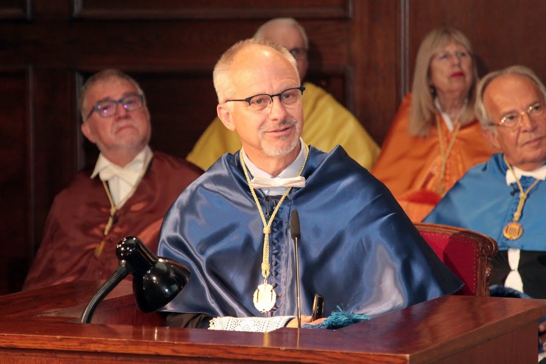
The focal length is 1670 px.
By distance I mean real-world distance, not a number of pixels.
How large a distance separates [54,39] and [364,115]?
2.16 metres

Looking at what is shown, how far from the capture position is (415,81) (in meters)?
10.0

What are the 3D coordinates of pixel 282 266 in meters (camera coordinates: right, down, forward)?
(0.03, 0.27, 5.35)

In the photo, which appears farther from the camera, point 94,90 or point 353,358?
point 94,90

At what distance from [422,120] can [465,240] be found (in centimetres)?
431

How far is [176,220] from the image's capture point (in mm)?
5609

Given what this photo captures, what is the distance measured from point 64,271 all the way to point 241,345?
526 cm

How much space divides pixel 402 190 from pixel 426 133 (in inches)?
15.2

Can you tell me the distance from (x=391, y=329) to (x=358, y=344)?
32cm

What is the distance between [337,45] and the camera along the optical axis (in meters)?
11.0

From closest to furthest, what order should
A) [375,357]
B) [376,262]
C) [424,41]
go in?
[375,357], [376,262], [424,41]

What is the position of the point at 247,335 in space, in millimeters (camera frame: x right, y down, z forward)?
(-55, 333, 3617)

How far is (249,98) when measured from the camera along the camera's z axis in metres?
5.51

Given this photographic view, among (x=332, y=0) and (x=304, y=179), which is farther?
(x=332, y=0)

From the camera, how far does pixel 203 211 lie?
5.61 metres

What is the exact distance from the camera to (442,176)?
993cm

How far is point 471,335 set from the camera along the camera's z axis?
12.0 feet

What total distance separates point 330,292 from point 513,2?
18.8 feet

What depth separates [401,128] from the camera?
1022 centimetres

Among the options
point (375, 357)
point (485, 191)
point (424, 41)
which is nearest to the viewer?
point (375, 357)

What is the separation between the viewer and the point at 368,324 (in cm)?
380

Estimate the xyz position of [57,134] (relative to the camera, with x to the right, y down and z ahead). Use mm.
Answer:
(-1461, -319, 11305)

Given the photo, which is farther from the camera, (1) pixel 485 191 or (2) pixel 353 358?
(1) pixel 485 191
